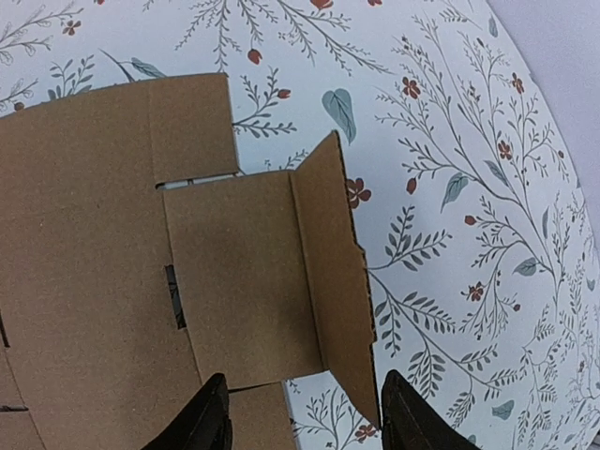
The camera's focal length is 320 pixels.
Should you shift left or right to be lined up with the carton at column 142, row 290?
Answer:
Left
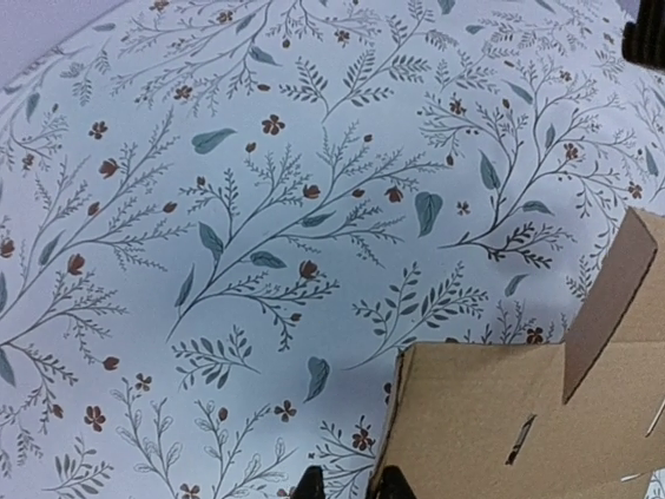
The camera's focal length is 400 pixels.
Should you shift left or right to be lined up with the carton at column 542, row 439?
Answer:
Right
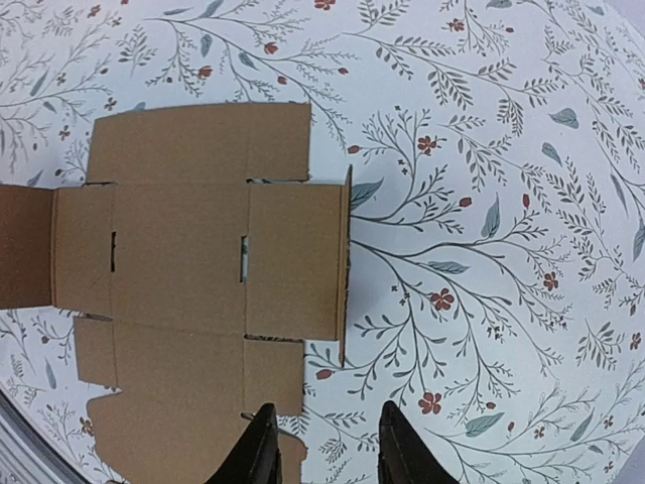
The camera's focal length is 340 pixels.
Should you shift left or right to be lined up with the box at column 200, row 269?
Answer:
Left
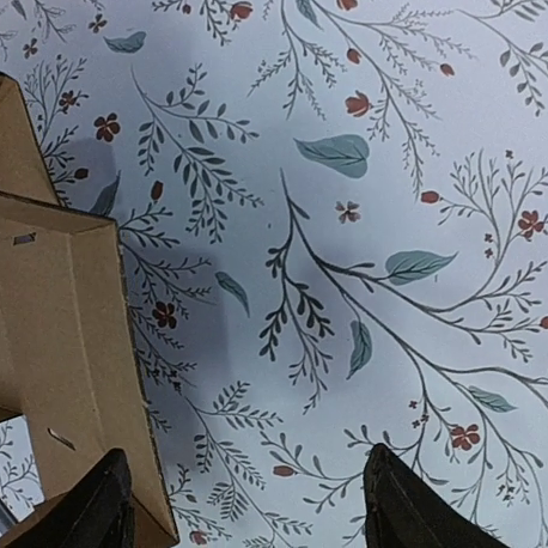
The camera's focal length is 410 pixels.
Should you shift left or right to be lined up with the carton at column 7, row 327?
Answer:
Left
